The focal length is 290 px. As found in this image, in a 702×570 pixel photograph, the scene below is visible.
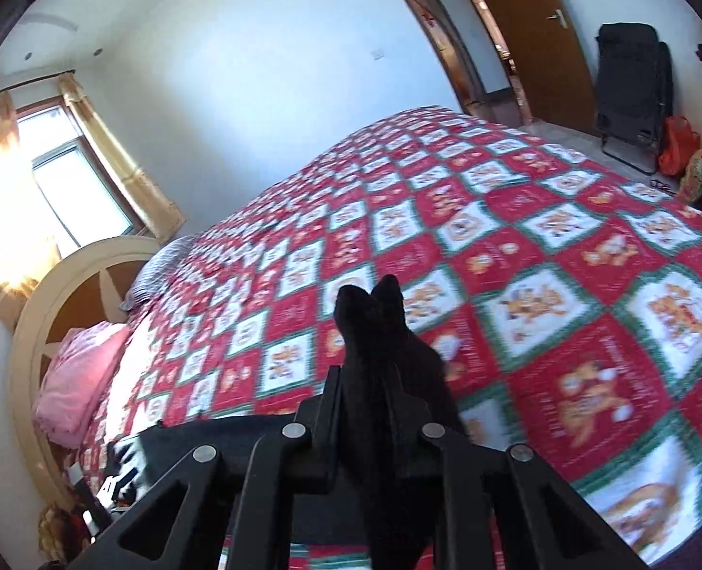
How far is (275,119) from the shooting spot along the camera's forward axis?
2.018 meters

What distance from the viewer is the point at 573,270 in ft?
0.683

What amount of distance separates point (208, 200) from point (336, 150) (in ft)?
5.140

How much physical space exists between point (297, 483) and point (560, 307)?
0.226 meters

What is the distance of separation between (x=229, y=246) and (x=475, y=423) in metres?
1.010

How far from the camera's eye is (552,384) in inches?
5.96

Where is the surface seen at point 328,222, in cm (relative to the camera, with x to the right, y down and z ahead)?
(-5.1, -13.9, 63.7)

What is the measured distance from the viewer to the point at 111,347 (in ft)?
2.799

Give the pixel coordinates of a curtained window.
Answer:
(78, 192)

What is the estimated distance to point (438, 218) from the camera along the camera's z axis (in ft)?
1.453

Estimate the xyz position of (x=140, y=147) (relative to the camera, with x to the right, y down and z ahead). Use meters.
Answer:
(-1.900, -1.259, 1.920)

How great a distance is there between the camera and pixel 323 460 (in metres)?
0.069

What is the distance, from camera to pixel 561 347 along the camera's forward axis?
0.165 m

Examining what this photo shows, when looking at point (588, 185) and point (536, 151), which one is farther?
point (536, 151)

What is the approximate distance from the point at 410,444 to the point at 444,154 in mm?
688

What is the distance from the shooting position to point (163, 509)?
0.044 meters

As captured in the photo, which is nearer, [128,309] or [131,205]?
[128,309]

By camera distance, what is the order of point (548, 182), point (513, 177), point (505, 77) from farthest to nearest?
point (505, 77), point (513, 177), point (548, 182)
